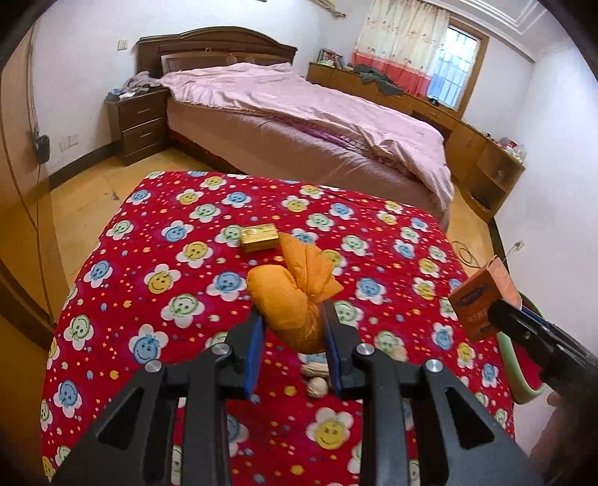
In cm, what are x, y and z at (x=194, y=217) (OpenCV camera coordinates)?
(-13.6, -4.0, 28.5)

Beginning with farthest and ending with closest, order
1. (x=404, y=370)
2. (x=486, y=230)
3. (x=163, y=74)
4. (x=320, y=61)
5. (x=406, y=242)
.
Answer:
(x=320, y=61)
(x=486, y=230)
(x=163, y=74)
(x=406, y=242)
(x=404, y=370)

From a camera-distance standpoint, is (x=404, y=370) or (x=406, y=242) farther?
(x=406, y=242)

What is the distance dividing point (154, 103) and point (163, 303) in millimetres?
1689

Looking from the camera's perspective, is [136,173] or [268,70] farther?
[268,70]

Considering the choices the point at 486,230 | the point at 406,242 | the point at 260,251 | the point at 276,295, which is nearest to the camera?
the point at 276,295

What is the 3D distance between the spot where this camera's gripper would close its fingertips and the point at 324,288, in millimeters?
20

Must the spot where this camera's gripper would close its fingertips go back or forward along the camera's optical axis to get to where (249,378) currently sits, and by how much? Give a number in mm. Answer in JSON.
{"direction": "back", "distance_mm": 61}

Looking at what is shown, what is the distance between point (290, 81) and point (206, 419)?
251.5cm

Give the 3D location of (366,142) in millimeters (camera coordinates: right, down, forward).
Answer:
(288, -430, 851)

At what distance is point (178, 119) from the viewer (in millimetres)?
1271

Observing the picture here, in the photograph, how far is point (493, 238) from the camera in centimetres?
162.9

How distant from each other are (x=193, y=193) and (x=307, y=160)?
733mm

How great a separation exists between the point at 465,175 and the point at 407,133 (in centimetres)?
179.5

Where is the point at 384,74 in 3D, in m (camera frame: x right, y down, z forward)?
(1.259, -2.469, 2.424)

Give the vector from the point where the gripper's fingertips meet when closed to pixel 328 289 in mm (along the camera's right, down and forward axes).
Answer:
(19, -10, 1)

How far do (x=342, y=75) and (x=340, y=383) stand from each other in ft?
11.960

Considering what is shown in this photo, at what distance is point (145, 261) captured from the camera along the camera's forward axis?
0.220 m

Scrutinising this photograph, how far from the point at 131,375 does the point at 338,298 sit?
0.222 meters

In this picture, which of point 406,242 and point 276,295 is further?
point 406,242

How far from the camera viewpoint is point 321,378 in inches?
6.70

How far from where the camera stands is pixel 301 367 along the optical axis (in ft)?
0.597

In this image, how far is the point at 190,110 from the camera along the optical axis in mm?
1174

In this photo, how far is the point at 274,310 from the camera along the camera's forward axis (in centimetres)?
10.2

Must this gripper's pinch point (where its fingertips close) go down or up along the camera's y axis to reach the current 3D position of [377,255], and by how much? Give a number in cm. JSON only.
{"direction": "up", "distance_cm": 2.3}

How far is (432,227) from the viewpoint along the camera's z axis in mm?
394

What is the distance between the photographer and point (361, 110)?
136.7cm
